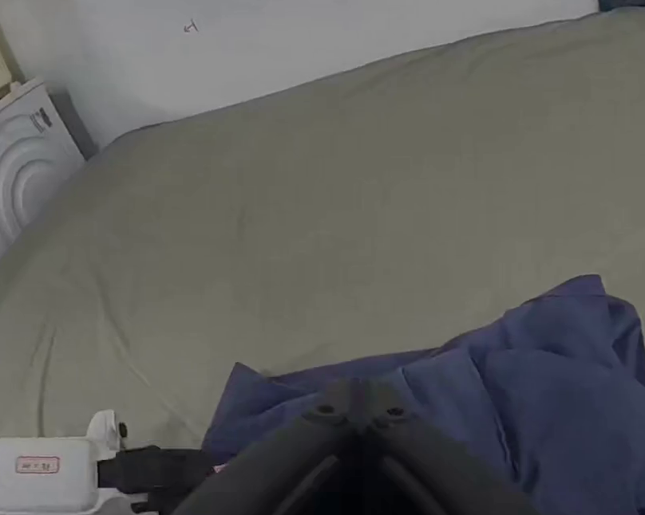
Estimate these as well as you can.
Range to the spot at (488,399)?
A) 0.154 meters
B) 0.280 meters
B
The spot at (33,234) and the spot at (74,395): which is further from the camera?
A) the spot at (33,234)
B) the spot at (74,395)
A
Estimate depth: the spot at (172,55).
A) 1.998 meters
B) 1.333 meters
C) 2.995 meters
B
